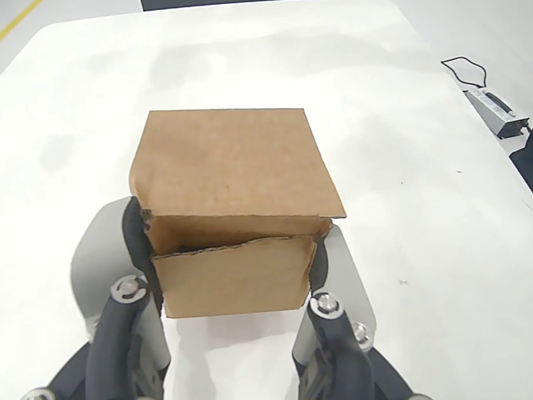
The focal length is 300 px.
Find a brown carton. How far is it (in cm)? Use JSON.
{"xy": [236, 194], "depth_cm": 11.1}
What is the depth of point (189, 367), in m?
0.189
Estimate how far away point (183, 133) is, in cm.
13.8
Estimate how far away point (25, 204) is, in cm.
28.0
